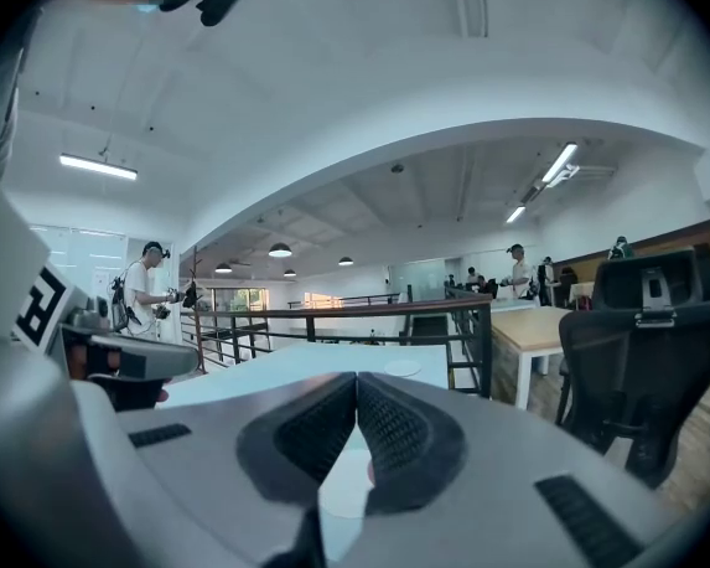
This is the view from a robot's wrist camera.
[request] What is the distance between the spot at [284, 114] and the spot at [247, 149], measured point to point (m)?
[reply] 0.72 m
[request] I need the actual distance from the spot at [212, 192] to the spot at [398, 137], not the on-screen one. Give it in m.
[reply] 2.98 m
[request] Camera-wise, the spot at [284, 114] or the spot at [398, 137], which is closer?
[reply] the spot at [398, 137]
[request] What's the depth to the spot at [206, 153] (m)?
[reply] 2.27 m
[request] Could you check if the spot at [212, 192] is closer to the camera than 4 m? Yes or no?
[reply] yes
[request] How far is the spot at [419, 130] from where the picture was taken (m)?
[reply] 1.05 m
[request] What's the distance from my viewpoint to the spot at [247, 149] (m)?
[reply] 2.00 m
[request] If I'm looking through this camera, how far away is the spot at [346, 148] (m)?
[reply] 1.31 m
